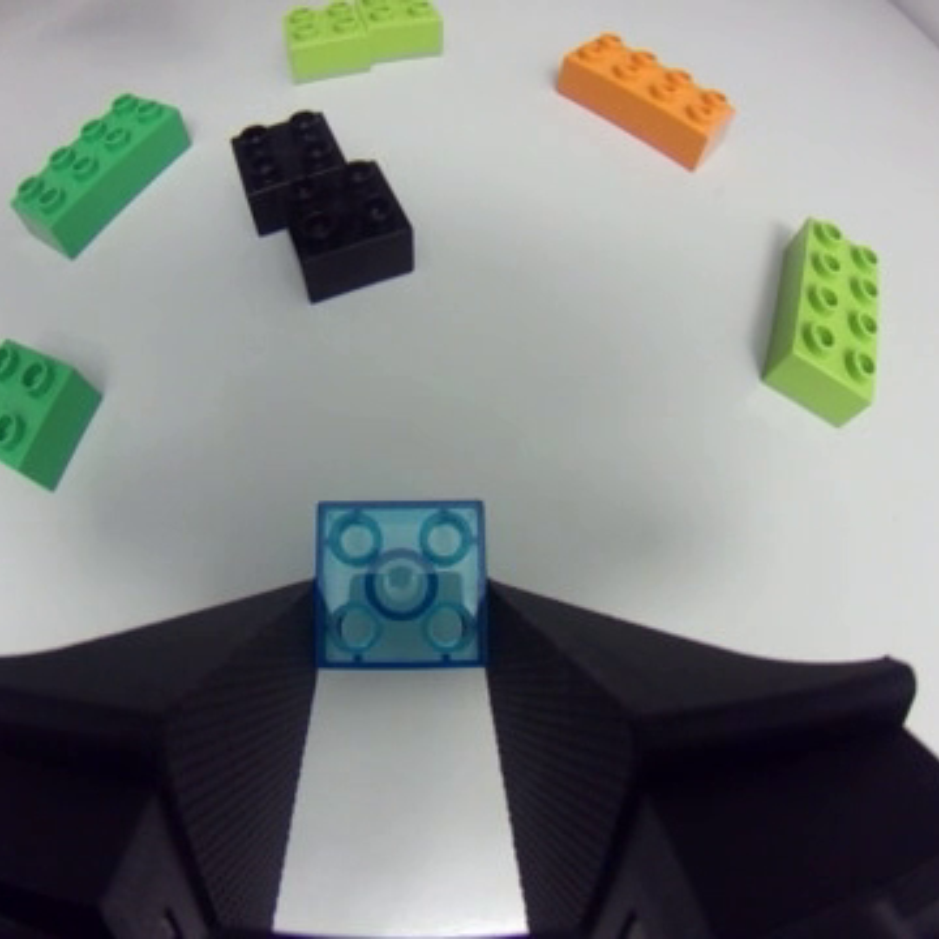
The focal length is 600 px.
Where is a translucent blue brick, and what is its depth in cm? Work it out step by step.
Pixel: (400, 549)
Edges: (401, 502), (401, 666)
Size in pixels = 666 − 502 = 164 px
Actual size ≈ 3.0 cm
Distance from the camera = focal length × actual size / size in pixels = 600 × 3.0 / 164 = 11.0 cm
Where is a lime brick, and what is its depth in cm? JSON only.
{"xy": [825, 337], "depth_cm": 13.7}
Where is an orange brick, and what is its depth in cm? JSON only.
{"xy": [637, 92], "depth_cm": 17.7}
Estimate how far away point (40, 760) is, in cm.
3.3
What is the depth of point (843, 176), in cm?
19.3
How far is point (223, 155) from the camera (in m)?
0.19
